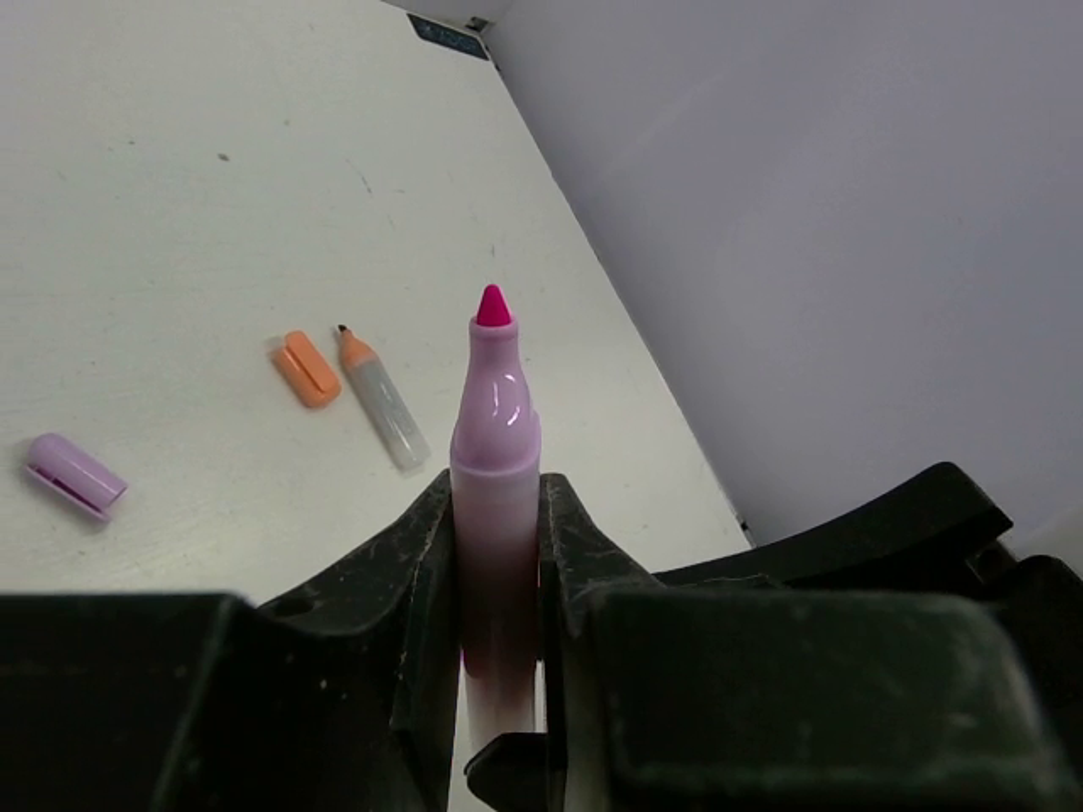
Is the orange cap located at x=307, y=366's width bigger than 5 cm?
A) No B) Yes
A
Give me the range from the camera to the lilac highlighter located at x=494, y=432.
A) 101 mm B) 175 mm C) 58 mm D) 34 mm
A
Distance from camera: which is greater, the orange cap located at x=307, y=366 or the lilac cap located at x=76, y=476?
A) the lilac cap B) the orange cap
B
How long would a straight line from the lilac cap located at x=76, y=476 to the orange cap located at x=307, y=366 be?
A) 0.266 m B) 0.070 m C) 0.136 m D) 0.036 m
C
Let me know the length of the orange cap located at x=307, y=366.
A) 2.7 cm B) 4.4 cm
B
